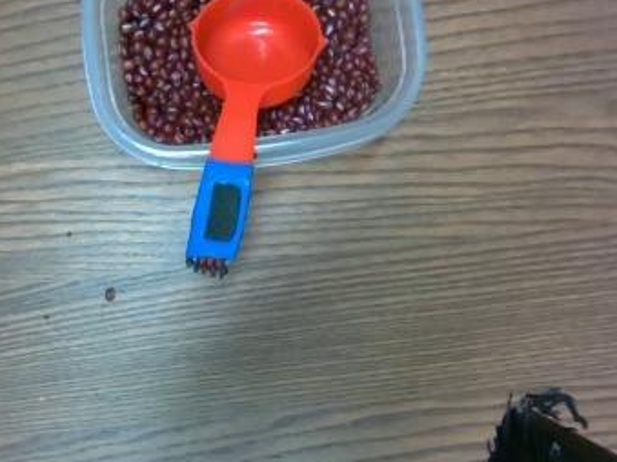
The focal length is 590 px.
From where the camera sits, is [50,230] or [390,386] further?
[390,386]

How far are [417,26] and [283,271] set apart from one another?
0.152 metres

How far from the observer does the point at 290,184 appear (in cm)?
35.2

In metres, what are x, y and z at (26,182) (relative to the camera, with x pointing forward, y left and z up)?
(0.330, 0.168, 0.029)

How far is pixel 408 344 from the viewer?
36.4 cm

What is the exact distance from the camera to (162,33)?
0.301 m

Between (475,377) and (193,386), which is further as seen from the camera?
(475,377)

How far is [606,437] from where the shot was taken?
38.1 cm

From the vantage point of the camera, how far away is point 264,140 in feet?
0.914

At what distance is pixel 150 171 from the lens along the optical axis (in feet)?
1.117

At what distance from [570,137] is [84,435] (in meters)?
0.338

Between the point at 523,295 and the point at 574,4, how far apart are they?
0.175 metres

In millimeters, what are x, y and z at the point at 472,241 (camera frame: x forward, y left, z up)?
(368, -94, -6)

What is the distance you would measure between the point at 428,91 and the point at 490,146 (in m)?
0.049

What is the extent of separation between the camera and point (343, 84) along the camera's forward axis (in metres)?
0.324

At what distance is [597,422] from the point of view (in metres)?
0.380

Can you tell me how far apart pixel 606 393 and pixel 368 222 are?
172 millimetres

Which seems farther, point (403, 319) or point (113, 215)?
point (403, 319)

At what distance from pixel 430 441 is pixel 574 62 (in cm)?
23.9

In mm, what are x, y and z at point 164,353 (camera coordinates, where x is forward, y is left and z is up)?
(343, 86, -73)

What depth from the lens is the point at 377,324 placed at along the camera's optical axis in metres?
0.361
